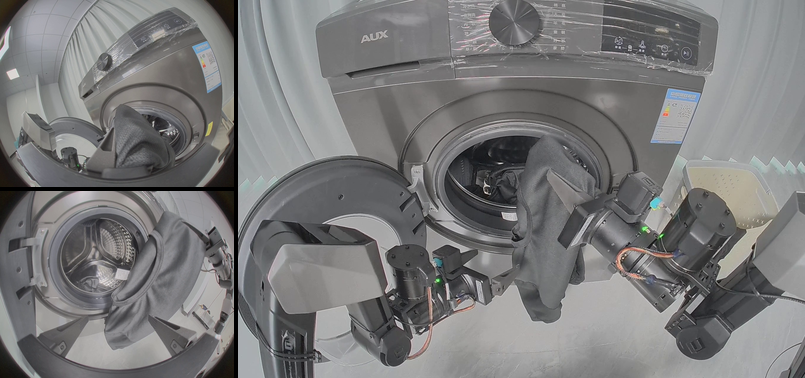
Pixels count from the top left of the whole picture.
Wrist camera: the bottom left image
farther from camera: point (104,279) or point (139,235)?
point (104,279)
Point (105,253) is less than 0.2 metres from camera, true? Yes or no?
no
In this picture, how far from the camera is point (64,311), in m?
0.164 metres
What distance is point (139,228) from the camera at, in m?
0.138 metres
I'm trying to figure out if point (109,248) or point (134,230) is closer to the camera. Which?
point (134,230)
